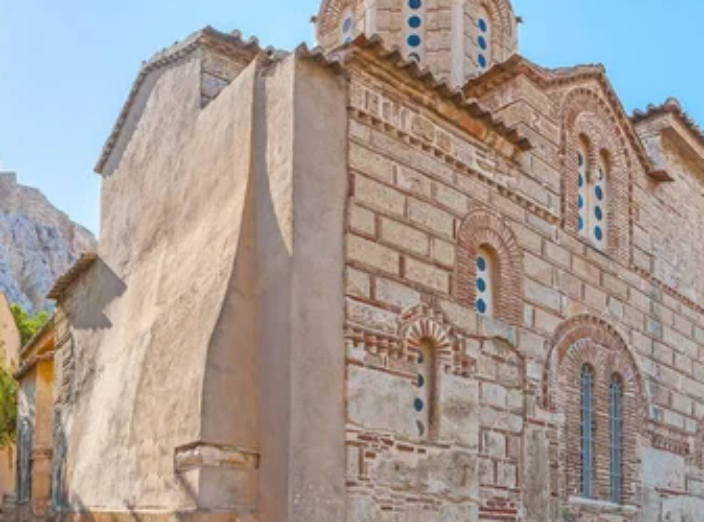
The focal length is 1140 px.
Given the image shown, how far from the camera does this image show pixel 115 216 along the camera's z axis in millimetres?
14488

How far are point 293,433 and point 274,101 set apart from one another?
3154mm

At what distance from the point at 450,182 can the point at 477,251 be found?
88cm

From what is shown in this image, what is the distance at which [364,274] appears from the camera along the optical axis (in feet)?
35.7

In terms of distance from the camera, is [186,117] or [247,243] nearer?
[247,243]

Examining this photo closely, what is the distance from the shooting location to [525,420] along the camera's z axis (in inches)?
501

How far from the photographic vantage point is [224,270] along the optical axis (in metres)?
10.6

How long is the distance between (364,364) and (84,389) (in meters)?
5.06

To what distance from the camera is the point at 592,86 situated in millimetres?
15189

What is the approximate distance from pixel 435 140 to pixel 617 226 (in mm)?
4569

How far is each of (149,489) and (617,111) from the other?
8503mm

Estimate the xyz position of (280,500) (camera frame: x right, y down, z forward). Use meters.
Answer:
(-0.61, 2.06, 9.82)

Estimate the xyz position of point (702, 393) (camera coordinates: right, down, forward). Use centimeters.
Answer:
(559, 211, 1778)

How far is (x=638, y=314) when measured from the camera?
15.8m

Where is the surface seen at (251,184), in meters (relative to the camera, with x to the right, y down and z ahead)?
(-0.94, -0.72, 10.88)

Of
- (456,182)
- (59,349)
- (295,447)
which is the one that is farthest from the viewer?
(59,349)

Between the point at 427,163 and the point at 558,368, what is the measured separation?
10.8ft

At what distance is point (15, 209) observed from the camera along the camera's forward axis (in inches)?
2490

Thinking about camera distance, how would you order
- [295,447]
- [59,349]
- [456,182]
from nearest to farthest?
1. [295,447]
2. [456,182]
3. [59,349]

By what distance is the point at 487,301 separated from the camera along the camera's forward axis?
12.7 m

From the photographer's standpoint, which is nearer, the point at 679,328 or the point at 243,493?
the point at 243,493

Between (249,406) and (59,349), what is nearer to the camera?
(249,406)

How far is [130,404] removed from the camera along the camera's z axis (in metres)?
12.0
